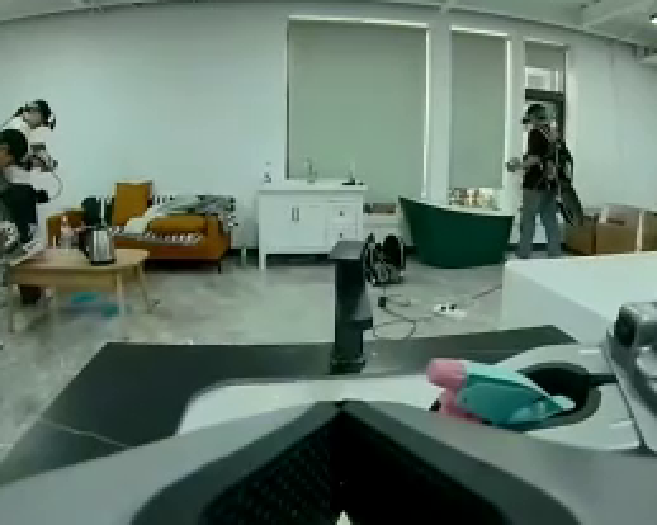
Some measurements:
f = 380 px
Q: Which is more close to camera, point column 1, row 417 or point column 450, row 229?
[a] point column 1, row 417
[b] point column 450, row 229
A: [a] point column 1, row 417
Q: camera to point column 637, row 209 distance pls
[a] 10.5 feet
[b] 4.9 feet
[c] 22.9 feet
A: [a] 10.5 feet
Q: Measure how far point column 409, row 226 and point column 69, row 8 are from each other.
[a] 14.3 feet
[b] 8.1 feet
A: [a] 14.3 feet
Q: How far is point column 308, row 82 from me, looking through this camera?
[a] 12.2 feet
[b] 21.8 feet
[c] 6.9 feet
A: [a] 12.2 feet
